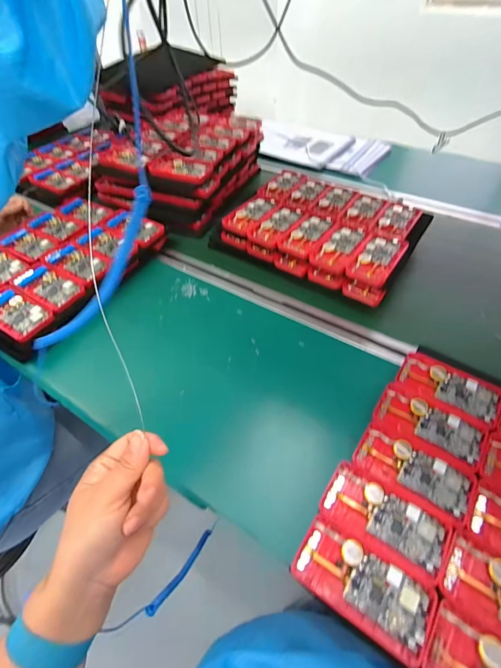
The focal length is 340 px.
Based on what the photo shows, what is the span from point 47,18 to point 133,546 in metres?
0.373

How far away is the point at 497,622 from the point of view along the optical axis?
29.3cm

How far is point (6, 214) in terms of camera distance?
0.714 metres

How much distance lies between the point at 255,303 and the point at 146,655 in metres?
0.704

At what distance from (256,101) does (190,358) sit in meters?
2.148

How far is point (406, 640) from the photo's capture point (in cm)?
28.8

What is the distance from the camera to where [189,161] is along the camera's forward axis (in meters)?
0.708

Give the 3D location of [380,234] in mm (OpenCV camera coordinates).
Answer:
(229, -175, 597)

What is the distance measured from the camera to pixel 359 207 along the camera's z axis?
25.91 inches

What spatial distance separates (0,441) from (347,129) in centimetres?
234.2

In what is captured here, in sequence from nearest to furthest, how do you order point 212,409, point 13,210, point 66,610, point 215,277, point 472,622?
1. point 66,610
2. point 472,622
3. point 212,409
4. point 215,277
5. point 13,210

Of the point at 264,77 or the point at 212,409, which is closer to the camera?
the point at 212,409

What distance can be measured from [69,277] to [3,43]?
432mm

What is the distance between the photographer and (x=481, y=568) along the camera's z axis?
317 millimetres

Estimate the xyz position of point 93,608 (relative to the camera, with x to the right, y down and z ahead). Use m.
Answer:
(-0.118, 0.205, 0.252)

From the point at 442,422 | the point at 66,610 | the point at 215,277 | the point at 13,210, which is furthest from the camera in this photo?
the point at 13,210

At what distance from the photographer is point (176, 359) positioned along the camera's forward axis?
58.0cm

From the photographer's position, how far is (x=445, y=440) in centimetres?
39.7

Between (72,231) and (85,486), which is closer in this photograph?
(85,486)

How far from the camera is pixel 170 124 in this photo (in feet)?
2.787

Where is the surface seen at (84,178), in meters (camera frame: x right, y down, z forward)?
(-0.417, -0.391, 0.847)

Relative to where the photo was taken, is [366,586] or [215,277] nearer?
[366,586]

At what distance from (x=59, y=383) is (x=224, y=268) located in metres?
0.348
